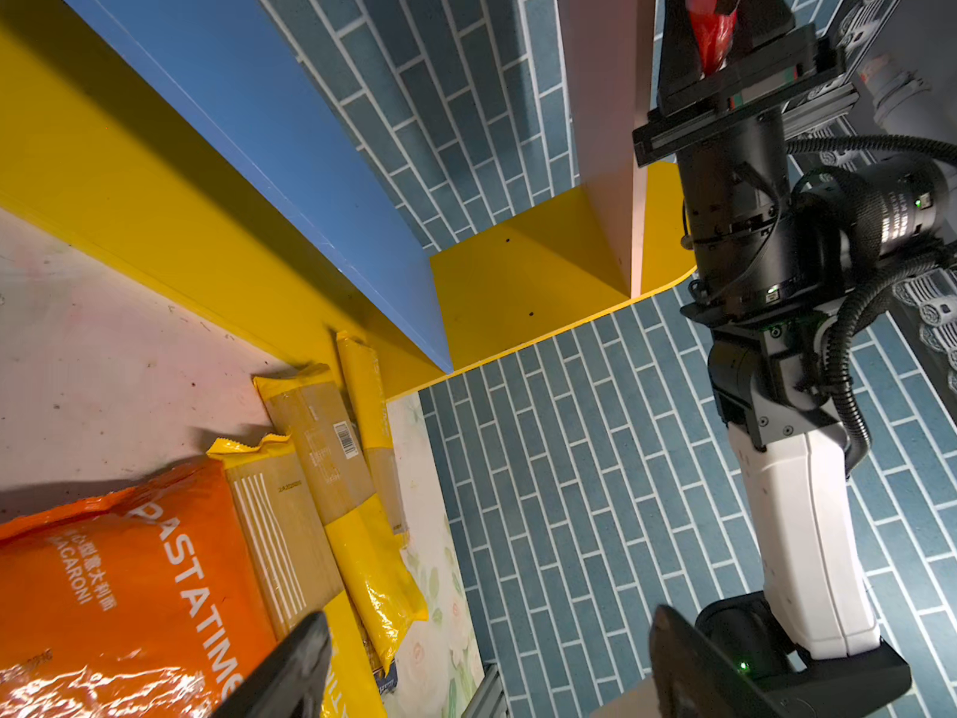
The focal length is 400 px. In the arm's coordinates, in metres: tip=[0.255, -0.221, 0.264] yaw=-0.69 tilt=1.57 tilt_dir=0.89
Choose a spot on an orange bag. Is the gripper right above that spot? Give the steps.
Orange bag: pixel (83, 591)
Where the gripper would land: left of the image
Error right in the image ≈ 0.001 m
Error up in the image ≈ 0.076 m
Image right, in the arm's axes = (cos(yaw), sin(yaw)) = (cos(-0.69), sin(-0.69)) = (0.771, -0.637)
Image up, in the arm's axes = (-sin(yaw), cos(yaw)) = (0.637, 0.771)
Move = error right × image right + error up × image up = 0.001 × (0.771, -0.637) + 0.076 × (0.637, 0.771) = (0.049, 0.058) m
Goal = tip + move = (0.255, -0.221) + (0.049, 0.058) = (0.304, -0.163) m
Length of the move = √(0.049² + 0.058²) = 0.076 m
Lined up (within 0.02 m)? 0.076 ≥ 0.02, so no
